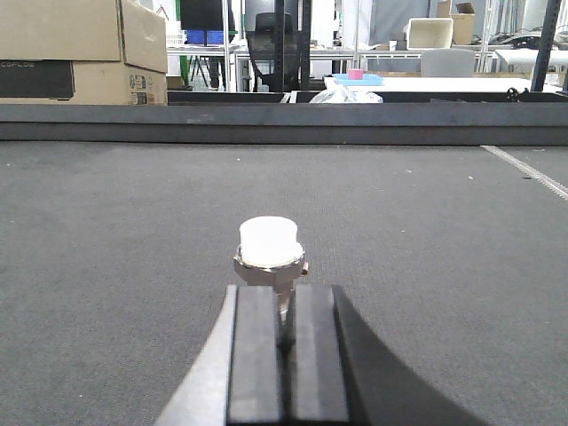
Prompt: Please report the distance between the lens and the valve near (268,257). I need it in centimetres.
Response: It's 27.5 cm away.

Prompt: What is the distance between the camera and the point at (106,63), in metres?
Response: I'd say 0.877 m.

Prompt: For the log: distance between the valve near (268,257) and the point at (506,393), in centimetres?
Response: Close to 17.5 cm.

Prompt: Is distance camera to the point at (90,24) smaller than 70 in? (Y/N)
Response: Y

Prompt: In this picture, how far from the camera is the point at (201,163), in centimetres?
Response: Roughly 76.3 cm.

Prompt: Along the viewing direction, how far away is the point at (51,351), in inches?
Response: The depth is 12.6 in.

